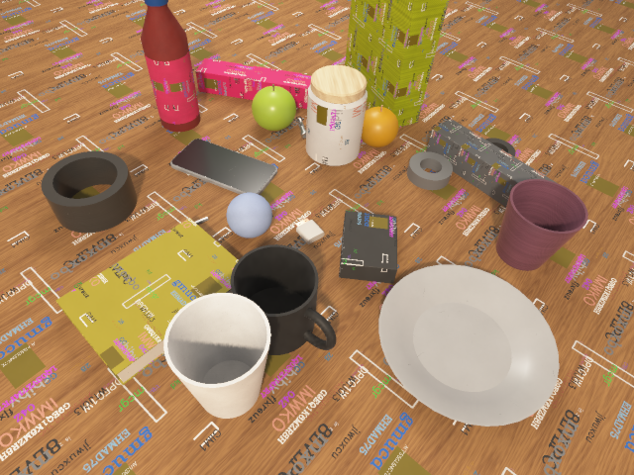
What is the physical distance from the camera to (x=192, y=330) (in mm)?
425

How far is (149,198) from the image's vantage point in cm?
63.3

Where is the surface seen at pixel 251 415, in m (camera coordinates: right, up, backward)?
(-0.064, -0.172, -0.453)

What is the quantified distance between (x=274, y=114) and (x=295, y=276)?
0.291 m

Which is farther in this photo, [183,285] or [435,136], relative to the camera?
[435,136]

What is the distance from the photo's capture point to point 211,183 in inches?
25.89

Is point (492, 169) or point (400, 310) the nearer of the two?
point (400, 310)

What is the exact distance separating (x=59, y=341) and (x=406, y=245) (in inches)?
16.26

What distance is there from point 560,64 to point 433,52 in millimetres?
401

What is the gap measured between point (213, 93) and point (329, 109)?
0.910 ft

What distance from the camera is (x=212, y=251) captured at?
1.797ft

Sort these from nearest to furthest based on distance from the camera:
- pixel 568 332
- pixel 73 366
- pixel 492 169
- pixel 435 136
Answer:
pixel 73 366, pixel 568 332, pixel 492 169, pixel 435 136

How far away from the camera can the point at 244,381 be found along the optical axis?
373mm

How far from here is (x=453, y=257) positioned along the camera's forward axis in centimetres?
59.3

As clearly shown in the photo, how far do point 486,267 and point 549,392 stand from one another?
0.171m

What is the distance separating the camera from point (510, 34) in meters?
0.997

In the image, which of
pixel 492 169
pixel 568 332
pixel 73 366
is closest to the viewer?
pixel 73 366

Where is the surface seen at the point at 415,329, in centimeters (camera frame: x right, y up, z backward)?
(10.9, -10.2, -51.9)

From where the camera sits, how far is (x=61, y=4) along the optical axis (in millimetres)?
984

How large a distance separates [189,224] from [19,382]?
23.9cm

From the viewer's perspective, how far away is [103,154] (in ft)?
2.014

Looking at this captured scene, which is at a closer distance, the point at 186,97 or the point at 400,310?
the point at 400,310

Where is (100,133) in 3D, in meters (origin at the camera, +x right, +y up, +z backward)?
(-0.332, 0.160, -0.717)
